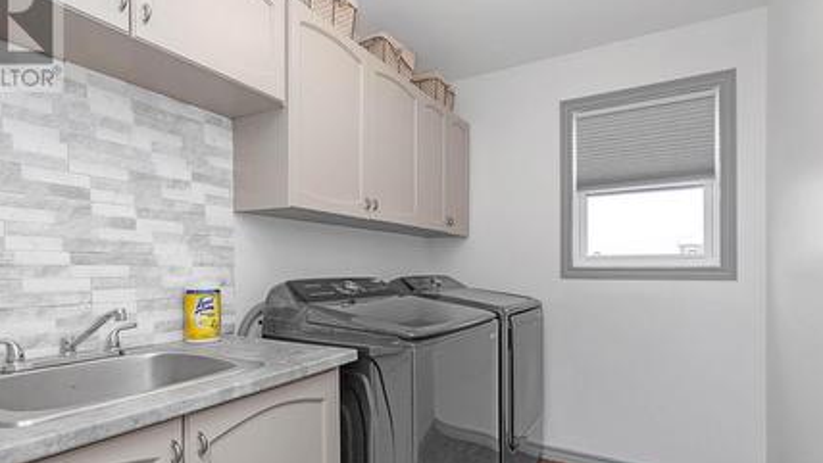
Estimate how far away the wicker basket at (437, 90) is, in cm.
268.0
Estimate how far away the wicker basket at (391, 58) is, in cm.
215.4
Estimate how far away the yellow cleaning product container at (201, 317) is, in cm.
154.6
